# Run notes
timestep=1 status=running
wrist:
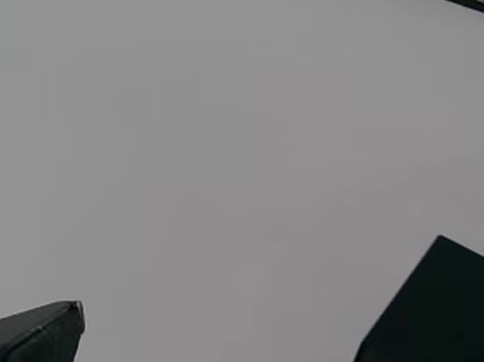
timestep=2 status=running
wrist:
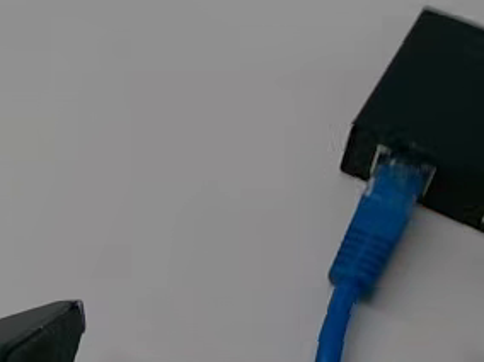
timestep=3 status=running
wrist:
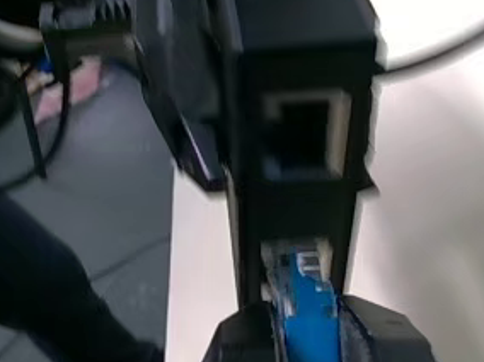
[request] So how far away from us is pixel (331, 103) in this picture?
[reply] 10.1 cm
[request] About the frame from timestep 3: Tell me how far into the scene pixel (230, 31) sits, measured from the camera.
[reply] 9.9 cm
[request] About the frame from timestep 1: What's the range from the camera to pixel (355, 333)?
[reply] 18.6 cm
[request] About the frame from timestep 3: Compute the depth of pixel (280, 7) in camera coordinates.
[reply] 10.3 cm
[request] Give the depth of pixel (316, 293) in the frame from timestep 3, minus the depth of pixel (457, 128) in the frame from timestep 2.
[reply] -5.9 cm
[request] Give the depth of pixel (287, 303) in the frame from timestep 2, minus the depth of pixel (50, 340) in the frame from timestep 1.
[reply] 5.8 cm
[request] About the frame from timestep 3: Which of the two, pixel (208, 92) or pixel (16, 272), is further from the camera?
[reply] pixel (16, 272)
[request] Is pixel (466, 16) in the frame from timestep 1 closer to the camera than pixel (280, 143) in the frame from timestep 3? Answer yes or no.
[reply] no
